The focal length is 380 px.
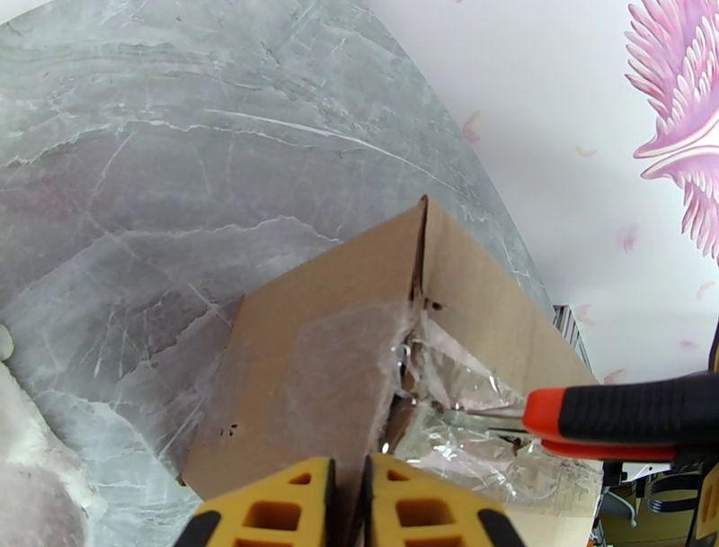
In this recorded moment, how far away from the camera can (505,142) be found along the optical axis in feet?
1.81

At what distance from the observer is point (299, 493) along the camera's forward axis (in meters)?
0.07

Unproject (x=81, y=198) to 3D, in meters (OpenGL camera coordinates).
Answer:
(-0.170, 0.053, -0.187)

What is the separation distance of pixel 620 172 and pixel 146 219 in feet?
2.06

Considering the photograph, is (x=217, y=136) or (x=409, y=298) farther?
(x=217, y=136)

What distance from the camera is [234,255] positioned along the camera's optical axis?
0.824 feet

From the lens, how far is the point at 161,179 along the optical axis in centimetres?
22.6

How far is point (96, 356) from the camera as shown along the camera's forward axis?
17.8 cm

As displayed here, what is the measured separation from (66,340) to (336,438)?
17.6 centimetres

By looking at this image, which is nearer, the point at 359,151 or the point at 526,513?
the point at 526,513

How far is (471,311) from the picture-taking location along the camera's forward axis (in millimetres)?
125

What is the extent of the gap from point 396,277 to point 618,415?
0.07 m

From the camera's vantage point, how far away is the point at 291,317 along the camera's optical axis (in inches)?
6.39

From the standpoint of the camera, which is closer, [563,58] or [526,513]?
[526,513]

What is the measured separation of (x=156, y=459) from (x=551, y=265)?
673 mm

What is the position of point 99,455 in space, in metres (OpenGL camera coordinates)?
(-0.146, -0.101, -0.162)

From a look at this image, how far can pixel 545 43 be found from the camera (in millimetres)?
414

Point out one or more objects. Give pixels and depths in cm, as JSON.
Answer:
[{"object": "orange-and-black cutter", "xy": [620, 418], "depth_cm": 6.1}]
